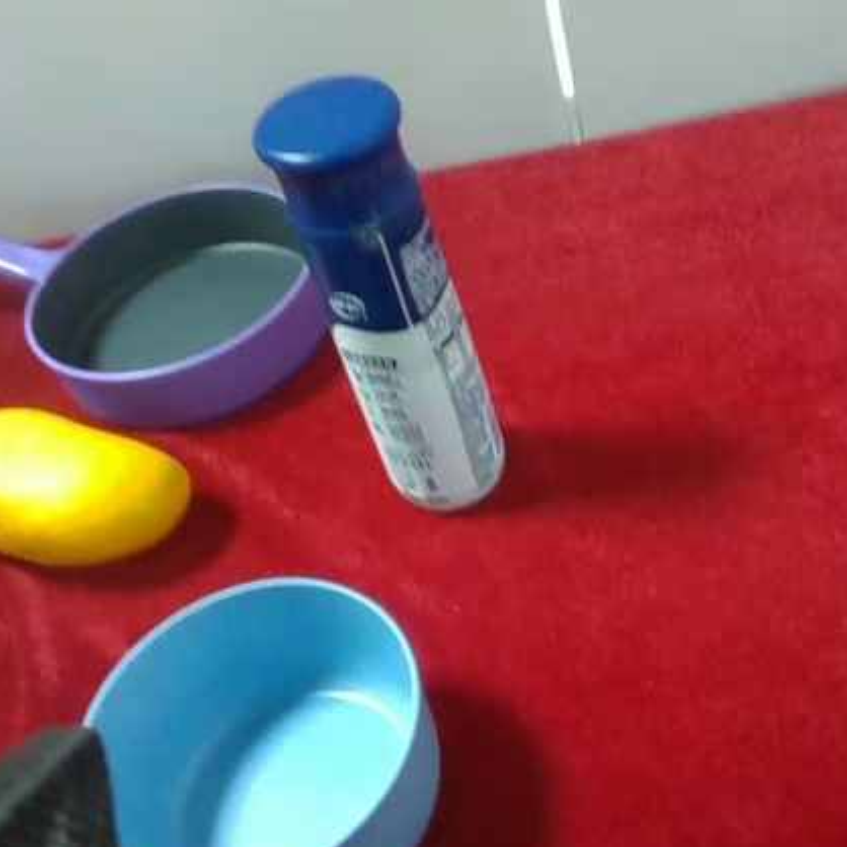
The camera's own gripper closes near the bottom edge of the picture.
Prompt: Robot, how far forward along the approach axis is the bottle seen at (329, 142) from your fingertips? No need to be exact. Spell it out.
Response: Thirty centimetres

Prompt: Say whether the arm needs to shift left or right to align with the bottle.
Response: Left

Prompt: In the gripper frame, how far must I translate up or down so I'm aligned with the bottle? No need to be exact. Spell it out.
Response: Three centimetres up

